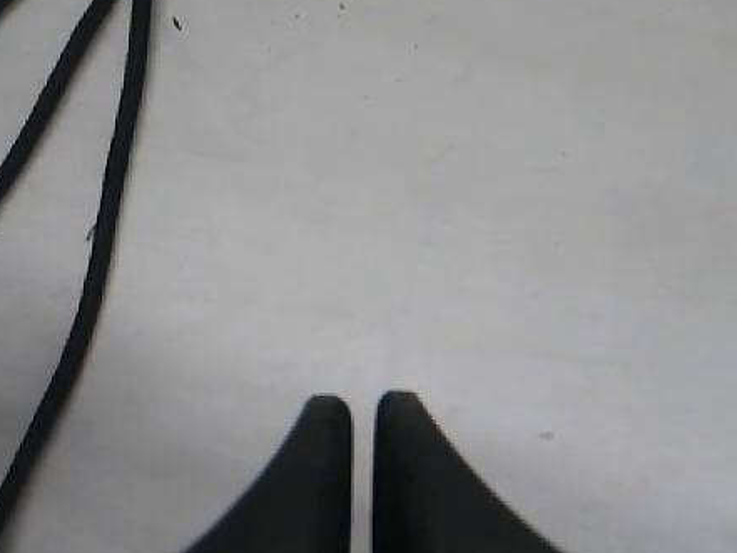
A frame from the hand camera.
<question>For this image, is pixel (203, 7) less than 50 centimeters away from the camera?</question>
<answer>yes</answer>
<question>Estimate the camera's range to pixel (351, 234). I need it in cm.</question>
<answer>about 27.1 centimeters</answer>
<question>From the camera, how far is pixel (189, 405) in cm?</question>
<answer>about 26.2 centimeters</answer>
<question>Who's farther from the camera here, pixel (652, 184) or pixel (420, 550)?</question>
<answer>pixel (652, 184)</answer>
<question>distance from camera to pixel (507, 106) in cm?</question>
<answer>about 27.7 centimeters</answer>
